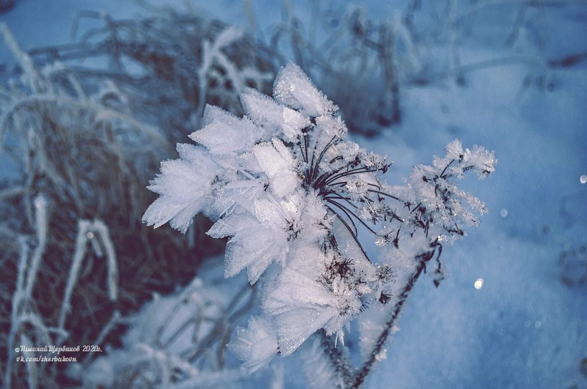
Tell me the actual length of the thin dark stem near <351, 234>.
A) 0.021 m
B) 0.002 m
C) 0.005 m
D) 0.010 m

A) 0.021 m

